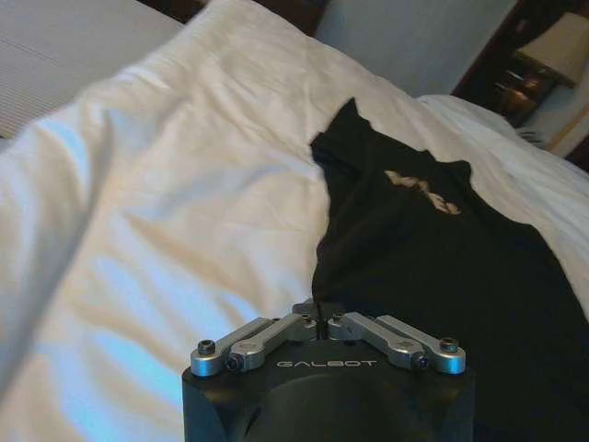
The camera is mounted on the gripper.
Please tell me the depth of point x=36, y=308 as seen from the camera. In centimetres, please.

23.9cm.

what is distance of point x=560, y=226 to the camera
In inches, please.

38.1in.

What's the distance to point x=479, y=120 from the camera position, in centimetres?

150.9cm.

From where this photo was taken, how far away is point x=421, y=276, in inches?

16.6in.

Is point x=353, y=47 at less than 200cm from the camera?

Nope.

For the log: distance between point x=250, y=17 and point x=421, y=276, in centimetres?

116.3cm.

